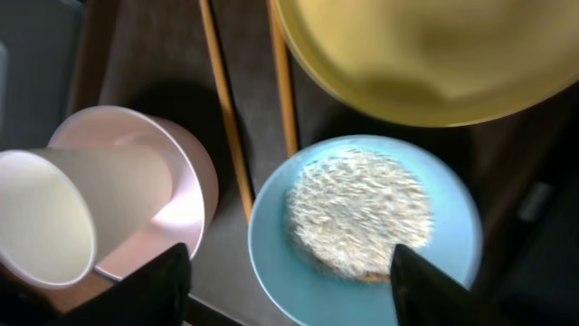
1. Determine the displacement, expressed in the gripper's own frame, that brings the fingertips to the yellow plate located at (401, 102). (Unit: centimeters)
6.9 centimetres right, 3.0 centimetres up and 10.5 centimetres forward
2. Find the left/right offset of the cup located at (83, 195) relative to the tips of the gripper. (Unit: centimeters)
10.3 centimetres left
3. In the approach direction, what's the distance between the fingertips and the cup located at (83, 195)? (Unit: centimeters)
5.5 centimetres
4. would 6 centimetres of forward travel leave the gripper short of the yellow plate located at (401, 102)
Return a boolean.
True
